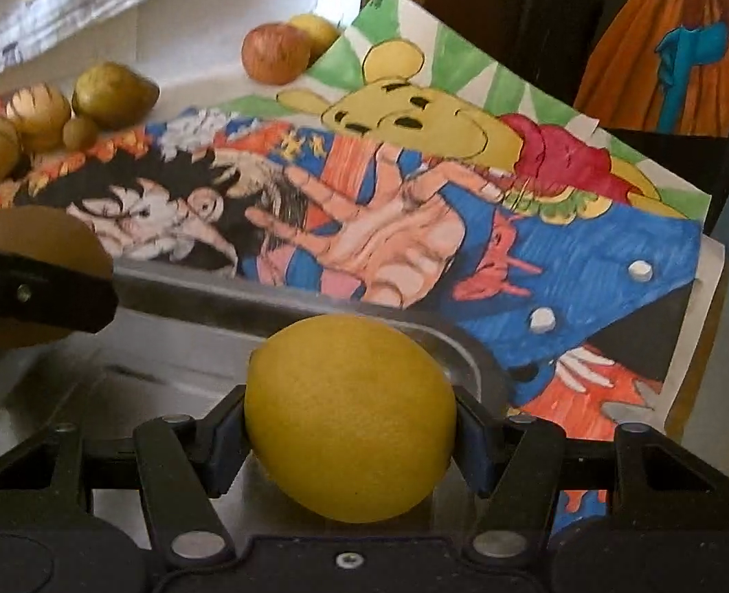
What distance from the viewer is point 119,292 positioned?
8.34 inches

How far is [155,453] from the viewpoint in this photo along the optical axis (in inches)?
3.16

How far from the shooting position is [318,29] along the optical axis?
459mm

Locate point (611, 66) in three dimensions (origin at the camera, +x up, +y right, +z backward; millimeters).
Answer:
(348, 383, -668)

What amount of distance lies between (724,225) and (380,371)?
176.8 centimetres

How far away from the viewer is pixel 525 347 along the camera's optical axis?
0.204 m

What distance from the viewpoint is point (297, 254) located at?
257mm

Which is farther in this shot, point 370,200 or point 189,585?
point 370,200

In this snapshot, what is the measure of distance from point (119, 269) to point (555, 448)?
197 mm

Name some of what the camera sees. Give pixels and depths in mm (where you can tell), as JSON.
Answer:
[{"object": "smooth yellow lemon", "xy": [349, 417], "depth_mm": 108}, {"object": "shiny metal tray", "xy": [275, 314]}]

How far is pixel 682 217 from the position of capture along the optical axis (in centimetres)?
34.5

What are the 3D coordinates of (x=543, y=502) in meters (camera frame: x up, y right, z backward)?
(-0.029, 0.026, -0.066)

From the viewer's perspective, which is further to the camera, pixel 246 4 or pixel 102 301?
pixel 246 4

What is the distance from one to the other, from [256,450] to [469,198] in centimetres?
17.6

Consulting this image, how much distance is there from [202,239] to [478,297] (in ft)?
0.468

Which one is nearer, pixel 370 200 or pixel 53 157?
pixel 370 200

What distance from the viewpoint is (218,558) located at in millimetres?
54

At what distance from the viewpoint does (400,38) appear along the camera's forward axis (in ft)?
1.489
